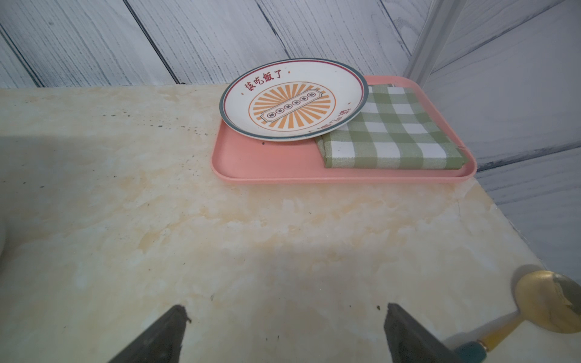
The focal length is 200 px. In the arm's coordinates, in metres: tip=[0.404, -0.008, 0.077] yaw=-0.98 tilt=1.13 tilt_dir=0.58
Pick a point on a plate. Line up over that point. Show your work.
Plate: at (291, 100)
Spot straight below the gripper: (286, 327)
Error right in the image ≈ 0.005 m
Error up in the image ≈ 0.255 m
Image right, in the arm's axes = (cos(yaw), sin(yaw)) = (cos(-0.98), sin(-0.98)) = (0.557, -0.830)
Image up, in the arm's axes = (-sin(yaw), cos(yaw)) = (0.830, 0.557)
Move = error right × image right + error up × image up = 0.005 × (0.557, -0.830) + 0.255 × (0.830, 0.557) = (0.214, 0.138) m
New position = tip + move = (0.404, -0.008) + (0.214, 0.138) = (0.618, 0.130) m
Length of the move = √(0.214² + 0.138²) = 0.255 m
Lined up before moving (within 0.02 m)? 0.255 ≥ 0.02, so no
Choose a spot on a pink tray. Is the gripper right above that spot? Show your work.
Pink tray: at (247, 161)
Spot straight below the gripper: (286, 327)
Error right in the image ≈ -0.047 m
Error up in the image ≈ 0.152 m
Image right, in the arm's axes = (cos(yaw), sin(yaw)) = (cos(-0.98), sin(-0.98)) = (0.557, -0.830)
Image up, in the arm's axes = (-sin(yaw), cos(yaw)) = (0.830, 0.557)
Move = error right × image right + error up × image up = -0.047 × (0.557, -0.830) + 0.152 × (0.830, 0.557) = (0.100, 0.124) m
New position = tip + move = (0.404, -0.008) + (0.100, 0.124) = (0.504, 0.116) m
Length of the move = √(0.100² + 0.124²) = 0.159 m
Lined up (within 0.02 m)? 0.159 ≥ 0.02, so no
